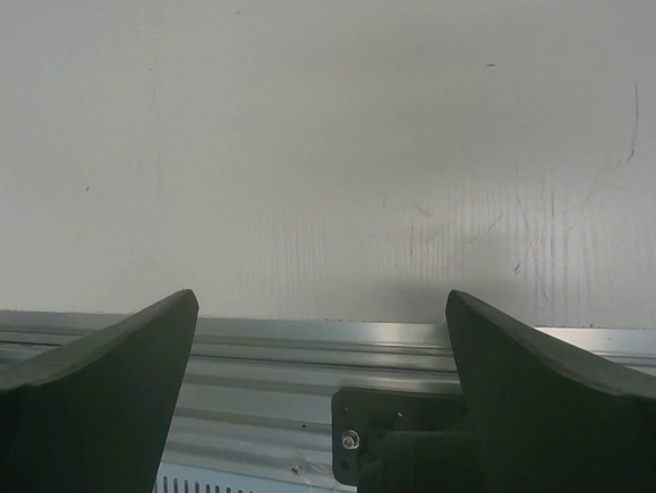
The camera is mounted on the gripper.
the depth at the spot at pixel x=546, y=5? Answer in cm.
32 cm.
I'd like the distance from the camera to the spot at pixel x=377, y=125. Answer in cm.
Roughly 35 cm from the viewpoint.
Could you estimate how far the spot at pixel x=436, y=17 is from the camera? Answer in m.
Roughly 0.34 m from the viewpoint.
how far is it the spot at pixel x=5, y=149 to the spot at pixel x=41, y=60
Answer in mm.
Estimated: 102 mm.
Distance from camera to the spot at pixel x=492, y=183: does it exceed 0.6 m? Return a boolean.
False
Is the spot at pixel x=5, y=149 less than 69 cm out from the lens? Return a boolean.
True
